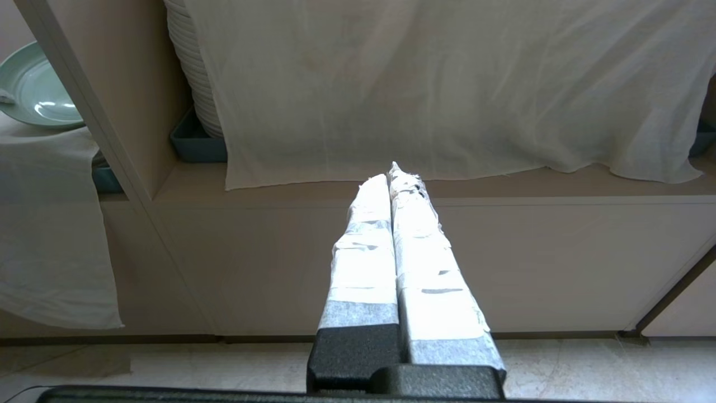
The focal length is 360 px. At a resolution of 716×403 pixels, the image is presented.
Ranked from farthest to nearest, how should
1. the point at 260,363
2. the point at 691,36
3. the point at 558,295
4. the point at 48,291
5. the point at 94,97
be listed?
the point at 260,363, the point at 558,295, the point at 48,291, the point at 691,36, the point at 94,97

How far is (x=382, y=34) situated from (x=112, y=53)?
1.002 ft

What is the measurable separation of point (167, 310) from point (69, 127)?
337 mm

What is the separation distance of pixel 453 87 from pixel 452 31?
6.5cm

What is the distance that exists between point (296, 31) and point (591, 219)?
0.458 m

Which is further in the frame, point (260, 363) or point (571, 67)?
point (260, 363)

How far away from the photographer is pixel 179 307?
0.627m

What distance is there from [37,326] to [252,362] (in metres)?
0.424

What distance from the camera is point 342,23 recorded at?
0.414 meters

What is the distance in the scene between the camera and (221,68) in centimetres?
44.1

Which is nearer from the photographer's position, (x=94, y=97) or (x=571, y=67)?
(x=94, y=97)

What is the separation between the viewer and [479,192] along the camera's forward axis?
474 millimetres

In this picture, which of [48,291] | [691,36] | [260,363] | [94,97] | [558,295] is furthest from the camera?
[260,363]

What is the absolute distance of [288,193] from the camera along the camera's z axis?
0.480 meters

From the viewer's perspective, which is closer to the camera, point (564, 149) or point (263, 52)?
point (263, 52)

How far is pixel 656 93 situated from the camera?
451mm

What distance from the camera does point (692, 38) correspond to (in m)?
0.420

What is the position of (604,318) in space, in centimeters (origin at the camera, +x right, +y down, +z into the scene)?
(45.3, 21.2, 65.7)

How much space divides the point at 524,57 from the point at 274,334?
619mm

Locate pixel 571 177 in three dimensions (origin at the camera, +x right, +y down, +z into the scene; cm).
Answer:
(29.4, -3.6, 49.3)

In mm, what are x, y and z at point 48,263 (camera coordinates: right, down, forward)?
(-442, 86, 506)

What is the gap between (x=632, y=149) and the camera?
18.80 inches

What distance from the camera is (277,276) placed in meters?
0.569
